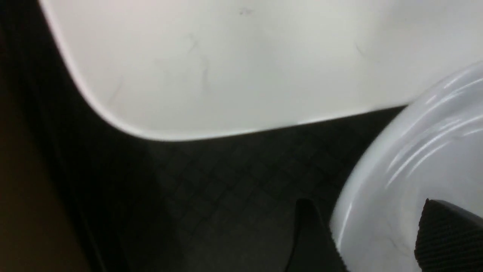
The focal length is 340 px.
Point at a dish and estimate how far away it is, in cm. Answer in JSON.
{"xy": [415, 151], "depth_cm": 13.3}
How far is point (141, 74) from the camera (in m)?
0.139
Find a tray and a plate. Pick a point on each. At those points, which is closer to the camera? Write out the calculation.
Tray: pixel (226, 189), depth ≈ 16.2 cm
Plate: pixel (245, 64), depth ≈ 13.4 cm
Comparison: 13.4 < 16.2
Answer: plate
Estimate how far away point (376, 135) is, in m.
0.141
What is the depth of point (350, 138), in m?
0.144
